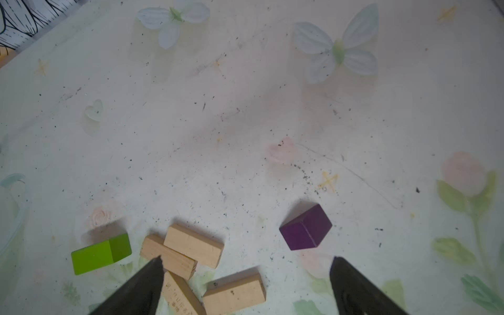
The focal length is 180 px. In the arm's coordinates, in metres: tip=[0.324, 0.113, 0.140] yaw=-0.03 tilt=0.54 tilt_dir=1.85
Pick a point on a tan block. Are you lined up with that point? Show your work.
Tan block: at (177, 263)
Where the gripper would land: (264, 213)
Offset right in the picture ≈ -0.111 m
Offset up in the picture ≈ -0.058 m
Picture right, in the arm's axes = (cos(yaw), sin(yaw)) = (cos(-0.03), sin(-0.03)) = (1.000, -0.030)
Picture up, in the arm's axes = (-sin(yaw), cos(yaw)) = (0.030, 1.000)
Move = offset right · picture right + offset up · picture up = -0.111 · (1.000, -0.030) + (-0.058) · (0.030, 1.000) = (-0.113, -0.055) m
Target = tip + move = (0.324, 0.113) + (-0.113, -0.055) = (0.211, 0.058) m
Length of the move = √((-0.113)² + (-0.055)²) = 0.126 m
Lined up (within 0.02 m)? 0.126 ≥ 0.02, so no
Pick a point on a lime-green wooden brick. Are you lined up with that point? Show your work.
Lime-green wooden brick: at (102, 254)
Where the gripper would land: (264, 213)
Offset right in the picture ≈ -0.205 m
Offset up in the picture ≈ -0.047 m
Picture right, in the arm's axes = (cos(yaw), sin(yaw)) = (cos(-0.03), sin(-0.03)) = (1.000, -0.030)
Picture up, in the arm's axes = (-sin(yaw), cos(yaw)) = (0.030, 1.000)
Move = offset right · picture right + offset up · picture up = -0.205 · (1.000, -0.030) + (-0.047) · (0.030, 1.000) = (-0.206, -0.041) m
Target = tip + move = (0.324, 0.113) + (-0.206, -0.041) = (0.118, 0.072) m
Length of the move = √((-0.206)² + (-0.041)²) = 0.210 m
Lined up (within 0.02 m)? 0.210 ≥ 0.02, so no
